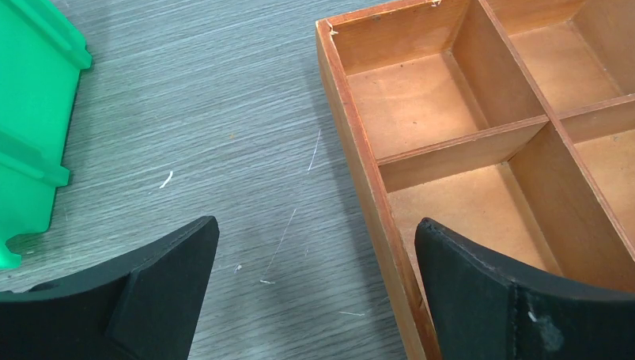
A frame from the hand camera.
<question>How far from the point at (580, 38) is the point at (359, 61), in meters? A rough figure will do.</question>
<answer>Best guess: 0.14 m.</answer>
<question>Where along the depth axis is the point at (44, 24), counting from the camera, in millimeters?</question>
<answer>201 mm.</answer>
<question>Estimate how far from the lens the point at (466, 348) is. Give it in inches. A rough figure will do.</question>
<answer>About 4 in from the camera.</answer>
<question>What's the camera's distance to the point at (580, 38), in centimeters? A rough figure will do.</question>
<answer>It's roughly 21 cm from the lens.</answer>
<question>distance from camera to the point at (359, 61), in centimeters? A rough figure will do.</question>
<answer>The point at (359, 61) sits about 21 cm away.</answer>
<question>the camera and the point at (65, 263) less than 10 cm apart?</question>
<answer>No</answer>
